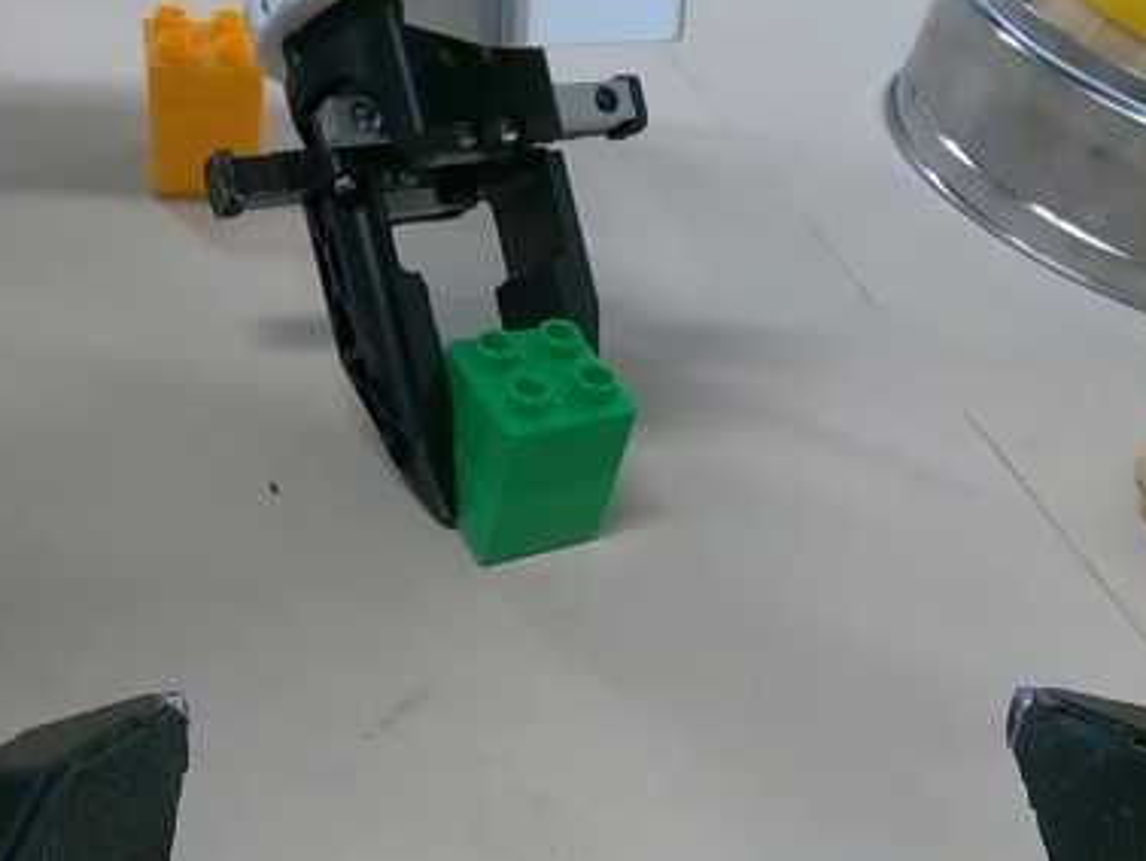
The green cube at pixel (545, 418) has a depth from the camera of 0.236 metres.
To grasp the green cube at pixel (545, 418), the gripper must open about 0.035 metres.
